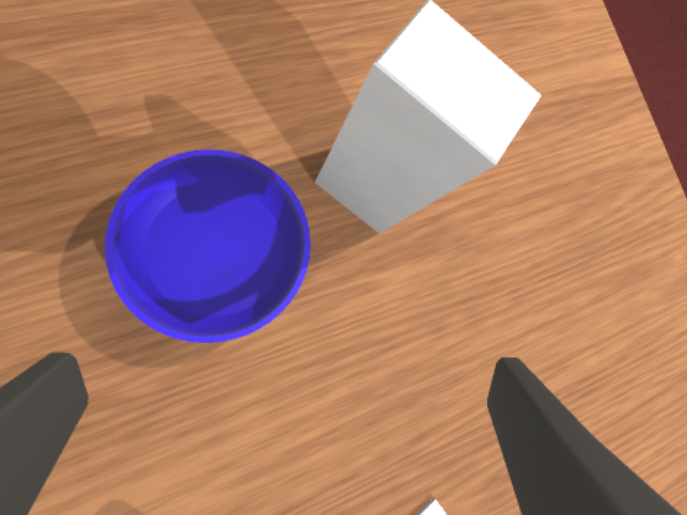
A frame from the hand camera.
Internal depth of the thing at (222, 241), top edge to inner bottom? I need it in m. 0.02 metres
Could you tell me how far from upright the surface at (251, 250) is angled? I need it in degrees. 90 deg
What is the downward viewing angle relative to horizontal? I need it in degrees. 76 deg
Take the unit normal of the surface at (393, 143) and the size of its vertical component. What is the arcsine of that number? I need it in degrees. 0 deg
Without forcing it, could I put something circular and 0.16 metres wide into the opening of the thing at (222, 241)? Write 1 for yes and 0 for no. 0
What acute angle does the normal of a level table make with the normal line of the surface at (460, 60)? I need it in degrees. 0 deg
